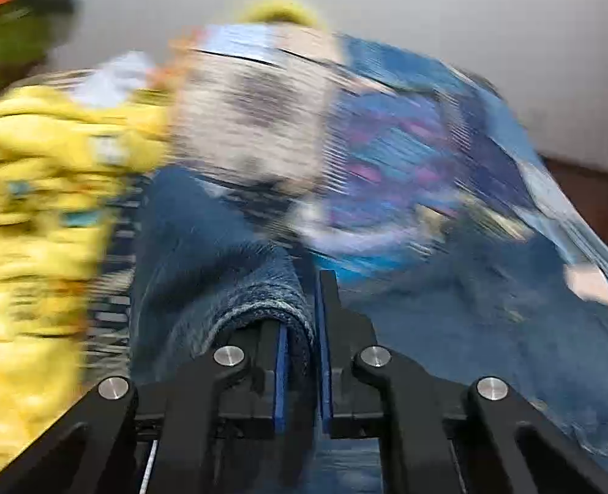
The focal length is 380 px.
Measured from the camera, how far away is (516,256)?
0.373 meters

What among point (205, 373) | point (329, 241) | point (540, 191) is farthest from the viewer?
point (540, 191)

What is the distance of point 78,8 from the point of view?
1098mm

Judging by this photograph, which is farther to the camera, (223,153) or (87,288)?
(223,153)

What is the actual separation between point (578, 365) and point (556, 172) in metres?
1.875

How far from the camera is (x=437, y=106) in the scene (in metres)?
0.582

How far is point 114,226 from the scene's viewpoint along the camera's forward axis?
1.108 feet

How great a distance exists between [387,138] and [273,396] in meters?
0.525

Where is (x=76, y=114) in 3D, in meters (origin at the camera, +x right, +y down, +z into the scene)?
(-0.275, -0.149, 0.372)

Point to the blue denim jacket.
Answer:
[236, 265]

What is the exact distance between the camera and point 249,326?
101 millimetres

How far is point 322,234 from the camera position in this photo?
47.2 centimetres

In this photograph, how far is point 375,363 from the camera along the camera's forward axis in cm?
8.2

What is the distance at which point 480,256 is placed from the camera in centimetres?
34.4

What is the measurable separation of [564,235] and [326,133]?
0.438m

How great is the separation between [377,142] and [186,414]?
528 mm

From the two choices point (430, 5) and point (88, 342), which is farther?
point (430, 5)

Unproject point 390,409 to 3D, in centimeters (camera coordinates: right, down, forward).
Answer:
(1.8, 3.4, 7.1)
